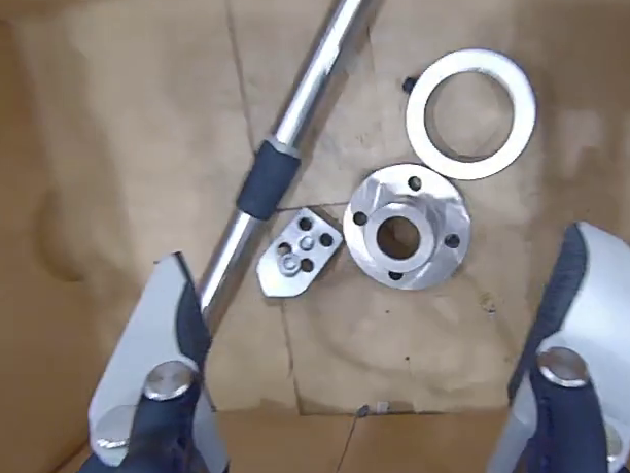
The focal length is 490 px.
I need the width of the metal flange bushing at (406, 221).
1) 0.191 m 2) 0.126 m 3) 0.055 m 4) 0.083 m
3

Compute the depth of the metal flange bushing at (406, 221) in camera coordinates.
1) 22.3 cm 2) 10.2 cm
1

